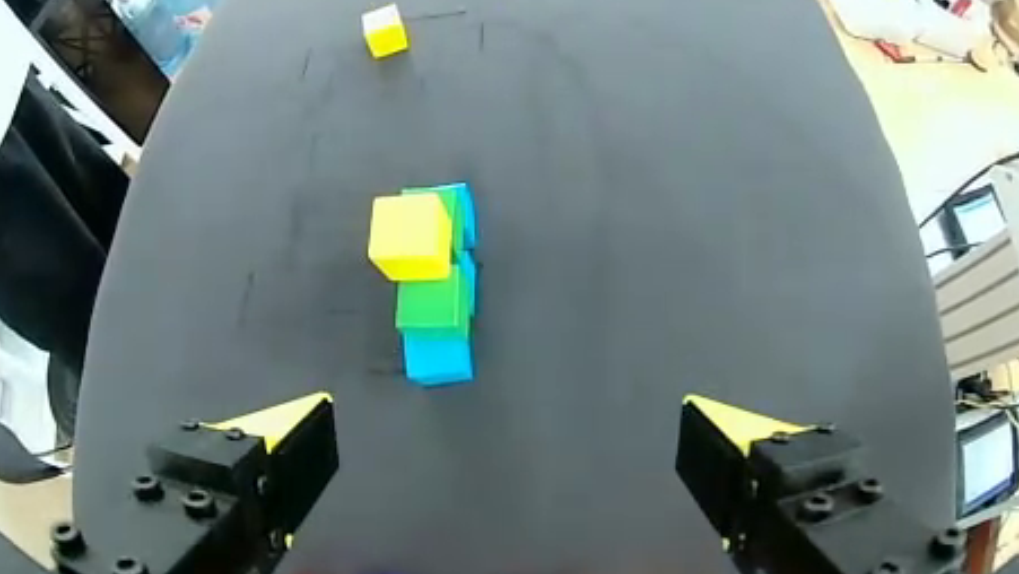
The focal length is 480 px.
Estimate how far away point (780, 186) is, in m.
0.291
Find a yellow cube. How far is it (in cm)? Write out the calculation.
Location: (410, 236)
Opposite edges: (371, 237), (450, 237)
Size in pixels = 450 - 371 = 79 px
True size ≈ 3.5 cm
Distance = focal length · true size / size in pixels = 480 · 3.5 / 79 = 21.3 cm
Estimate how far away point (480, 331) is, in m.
0.270
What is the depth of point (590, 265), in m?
0.281
